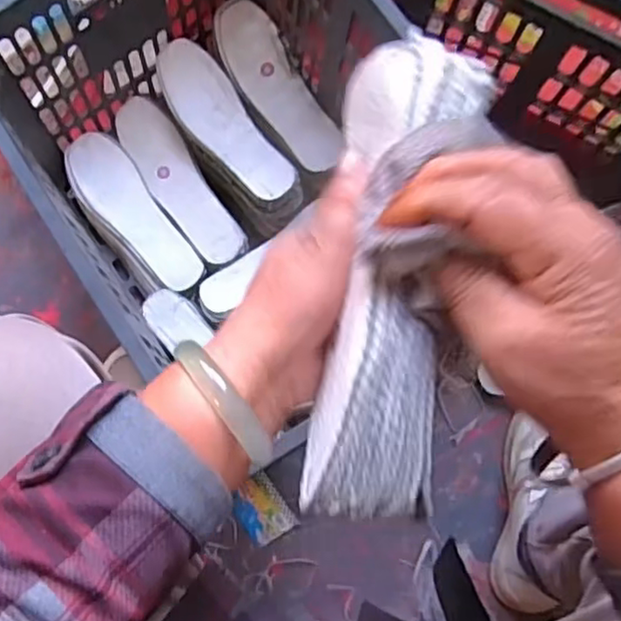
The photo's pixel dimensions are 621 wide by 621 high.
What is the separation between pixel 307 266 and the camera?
31.8cm

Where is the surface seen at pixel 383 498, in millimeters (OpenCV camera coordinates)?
(31, 85, 288)

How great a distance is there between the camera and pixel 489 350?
0.266 m

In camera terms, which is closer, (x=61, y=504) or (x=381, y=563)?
(x=61, y=504)

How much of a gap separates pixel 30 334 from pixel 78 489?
0.113 meters

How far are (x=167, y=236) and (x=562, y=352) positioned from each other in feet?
1.966

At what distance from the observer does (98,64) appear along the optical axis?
28.65 inches

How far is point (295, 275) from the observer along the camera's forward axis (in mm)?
317

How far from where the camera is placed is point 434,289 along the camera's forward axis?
11.53 inches

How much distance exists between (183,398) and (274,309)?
0.061 m

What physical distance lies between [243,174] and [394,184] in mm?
493

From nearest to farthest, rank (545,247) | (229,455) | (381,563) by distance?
(545,247) → (229,455) → (381,563)

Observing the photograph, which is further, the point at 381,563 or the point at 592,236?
the point at 381,563

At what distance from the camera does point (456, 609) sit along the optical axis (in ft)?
1.433

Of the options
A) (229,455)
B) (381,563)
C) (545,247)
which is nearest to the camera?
(545,247)

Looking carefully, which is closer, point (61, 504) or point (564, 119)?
point (61, 504)

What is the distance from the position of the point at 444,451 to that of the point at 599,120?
387 millimetres

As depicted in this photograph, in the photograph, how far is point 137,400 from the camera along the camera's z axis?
0.299 metres

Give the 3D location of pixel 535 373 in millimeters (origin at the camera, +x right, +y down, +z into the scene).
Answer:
(80, 26, 260)

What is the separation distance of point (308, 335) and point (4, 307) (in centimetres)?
63.5

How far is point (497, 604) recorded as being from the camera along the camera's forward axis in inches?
29.39

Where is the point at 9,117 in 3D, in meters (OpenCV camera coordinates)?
(-0.316, -0.200, 0.661)

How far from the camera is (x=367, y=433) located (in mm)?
278
